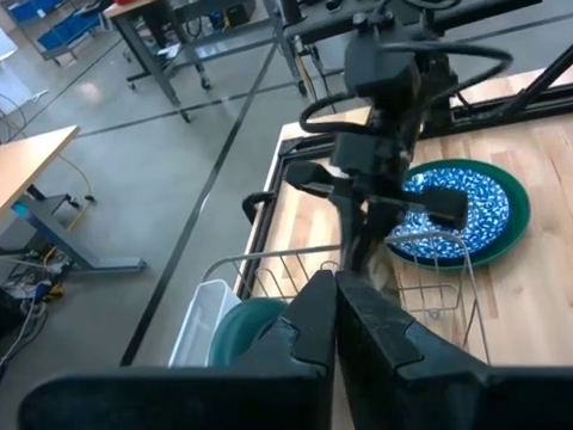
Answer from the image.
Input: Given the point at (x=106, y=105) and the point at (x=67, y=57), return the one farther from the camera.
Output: The point at (x=67, y=57)
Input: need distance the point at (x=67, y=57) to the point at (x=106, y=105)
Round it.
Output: About 2.4 m
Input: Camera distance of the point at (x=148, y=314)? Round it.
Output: About 2.0 m
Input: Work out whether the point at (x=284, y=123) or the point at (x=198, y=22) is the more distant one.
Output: The point at (x=198, y=22)
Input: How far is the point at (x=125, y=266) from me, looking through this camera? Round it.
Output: About 2.2 m
